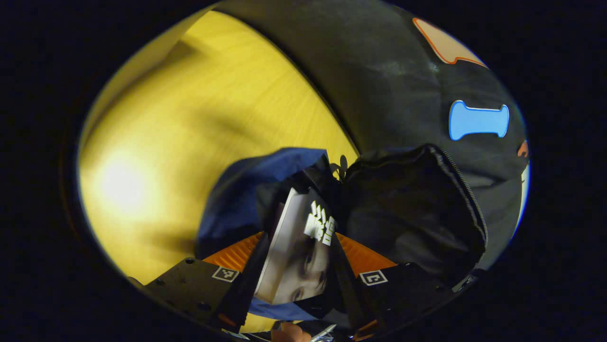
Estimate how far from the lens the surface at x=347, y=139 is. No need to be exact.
0.46 metres
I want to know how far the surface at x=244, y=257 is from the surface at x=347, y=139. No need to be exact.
0.45 metres
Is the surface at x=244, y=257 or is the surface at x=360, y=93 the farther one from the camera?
the surface at x=360, y=93
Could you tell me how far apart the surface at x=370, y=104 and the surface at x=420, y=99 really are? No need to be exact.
0.13 metres
